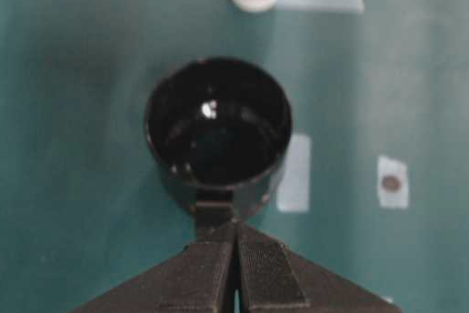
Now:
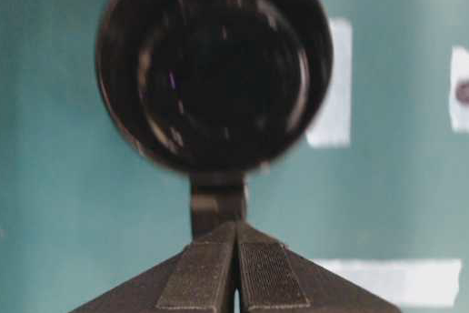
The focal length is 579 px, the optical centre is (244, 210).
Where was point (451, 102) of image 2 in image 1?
[378, 189]
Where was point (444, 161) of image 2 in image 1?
[376, 228]
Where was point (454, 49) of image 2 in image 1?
[380, 156]
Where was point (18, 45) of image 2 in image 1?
[82, 135]
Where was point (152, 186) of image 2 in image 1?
[163, 233]
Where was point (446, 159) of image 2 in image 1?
[377, 227]
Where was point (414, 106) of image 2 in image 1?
[354, 190]
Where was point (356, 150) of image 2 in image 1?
[313, 217]
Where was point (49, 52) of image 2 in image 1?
[103, 140]
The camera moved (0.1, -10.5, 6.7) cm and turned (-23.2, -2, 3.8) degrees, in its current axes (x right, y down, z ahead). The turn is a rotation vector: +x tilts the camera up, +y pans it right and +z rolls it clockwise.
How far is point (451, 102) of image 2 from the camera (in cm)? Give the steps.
In image 1: (378, 189)
Lens distortion: small
Corrected for the turn = (378, 189) rotated by (23.2, 2, -3.8) degrees = (405, -76)
Shift in y = -76 - 102 = -178 px
Pixels from centre = -76 - 210 = -286 px
Depth = (focal length * move down - pixels from centre * move ahead) / shift = (579 * (-10.5) - (-286) * 6.7) / (-178) = (-6079.5 - (-1916.2)) / (-178) = -4163.3 / (-178) = 23.4 cm
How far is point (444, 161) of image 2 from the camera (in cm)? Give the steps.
In image 1: (376, 228)
Lens distortion: small
Corrected for the turn = (376, 228) rotated by (23.2, 2, -3.8) degrees = (401, -29)
Shift in y = -29 - 161 = -190 px
Pixels from centre = -29 - 210 = -239 px
Depth = (focal length * move down - pixels from centre * move ahead) / shift = (579 * (-10.5) - (-239) * 6.7) / (-190) = (-6079.5 - (-1601.3)) / (-190) = -4478.2 / (-190) = 23.6 cm
